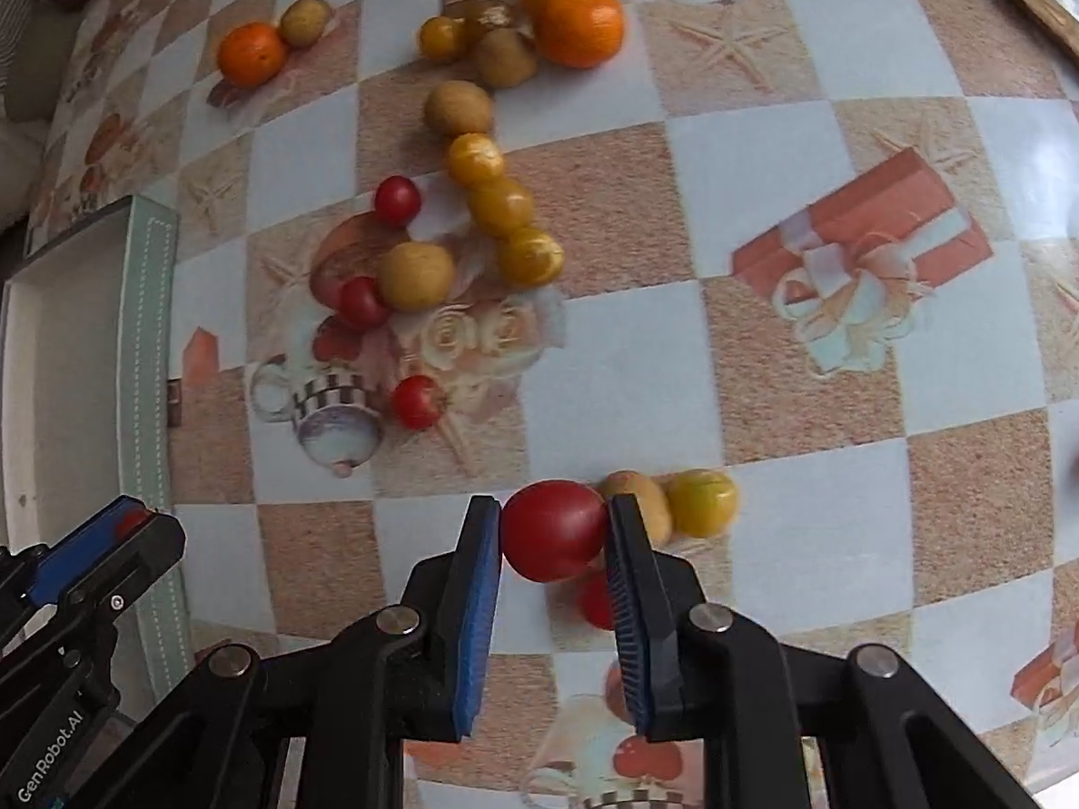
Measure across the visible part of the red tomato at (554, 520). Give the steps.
Actual span ≈ 2.2 cm
Edge pixels: (554, 480), (554, 580)
Apparent span = 580 - 480 = 100 px
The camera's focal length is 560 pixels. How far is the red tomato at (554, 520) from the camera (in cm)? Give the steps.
Distance = focal length · actual span / apparent span = 560 · 2.2 / 100 = 12.3 cm
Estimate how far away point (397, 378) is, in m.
0.211
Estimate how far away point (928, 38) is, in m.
0.167
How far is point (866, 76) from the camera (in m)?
0.175
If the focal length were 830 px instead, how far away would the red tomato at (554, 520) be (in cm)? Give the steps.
Distance = focal length · actual span / apparent span = 830 · 2.2 / 100 = 18.3 cm
